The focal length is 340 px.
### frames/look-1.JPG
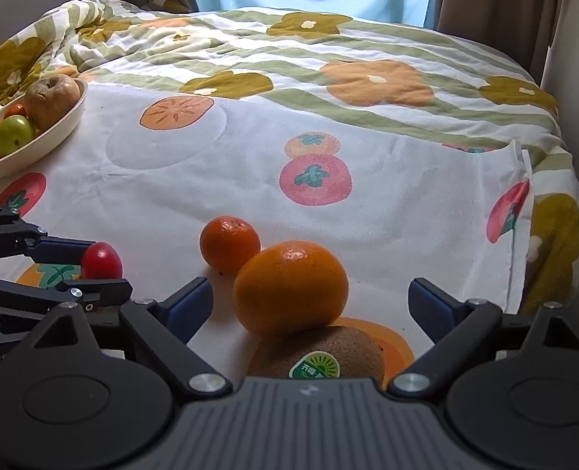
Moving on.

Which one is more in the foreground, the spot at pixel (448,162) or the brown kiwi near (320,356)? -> brown kiwi near (320,356)
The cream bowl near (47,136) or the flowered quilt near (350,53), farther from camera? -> flowered quilt
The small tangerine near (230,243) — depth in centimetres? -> 20.2
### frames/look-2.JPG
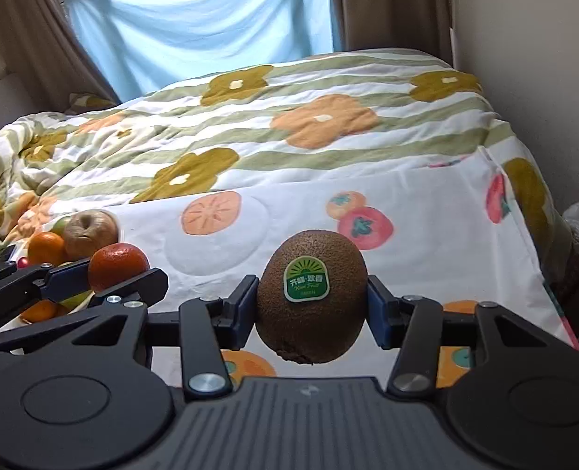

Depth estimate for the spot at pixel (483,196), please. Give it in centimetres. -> 35.0
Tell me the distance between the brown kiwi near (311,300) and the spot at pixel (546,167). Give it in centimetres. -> 102.6
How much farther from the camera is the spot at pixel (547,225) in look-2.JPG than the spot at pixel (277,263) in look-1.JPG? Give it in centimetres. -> 38.3
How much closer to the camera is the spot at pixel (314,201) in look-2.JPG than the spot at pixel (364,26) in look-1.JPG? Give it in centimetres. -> 57.9
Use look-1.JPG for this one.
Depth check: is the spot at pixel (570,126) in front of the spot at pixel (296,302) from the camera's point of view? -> no
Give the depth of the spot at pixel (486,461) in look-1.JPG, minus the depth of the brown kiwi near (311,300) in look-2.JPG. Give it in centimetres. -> -8.3
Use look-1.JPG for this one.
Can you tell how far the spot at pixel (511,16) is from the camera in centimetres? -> 93.3
